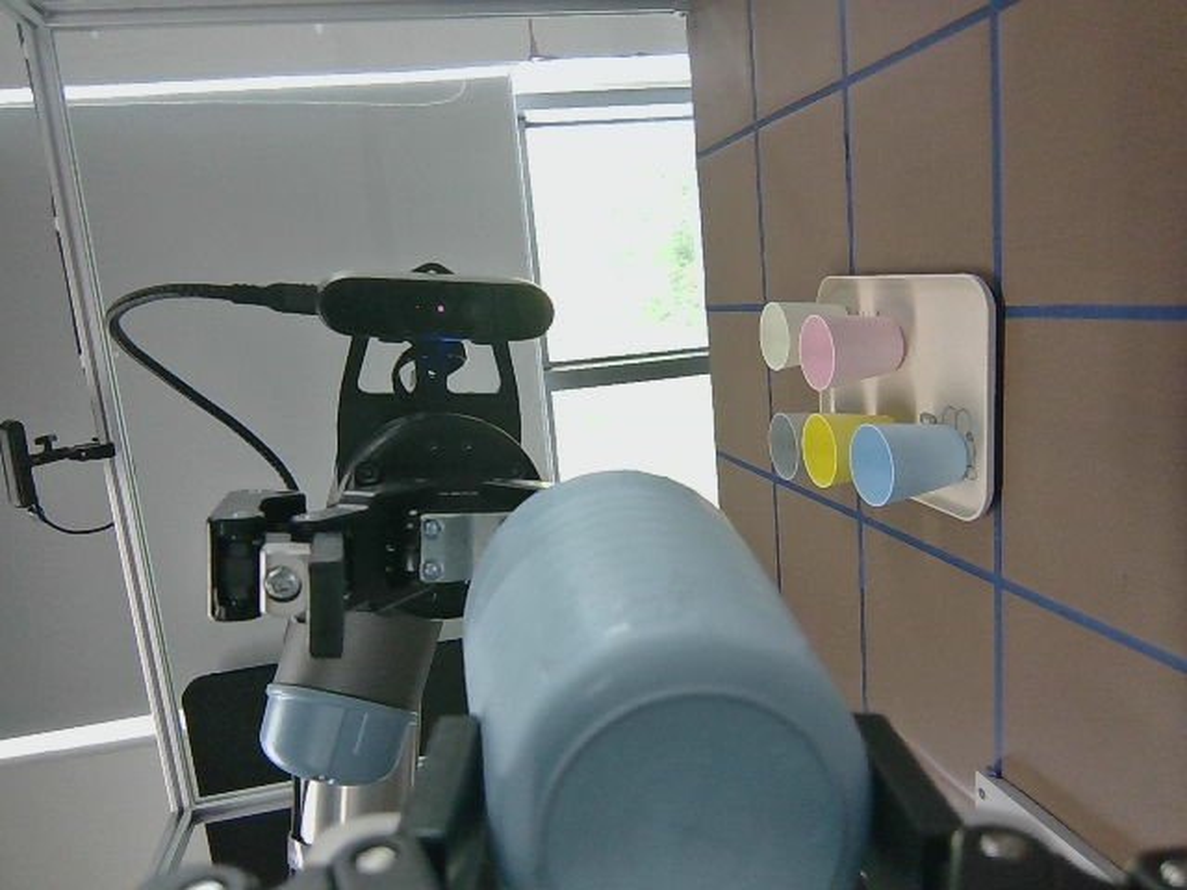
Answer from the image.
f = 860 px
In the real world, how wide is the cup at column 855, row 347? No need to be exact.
~65mm

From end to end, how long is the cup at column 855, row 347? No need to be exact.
~102mm

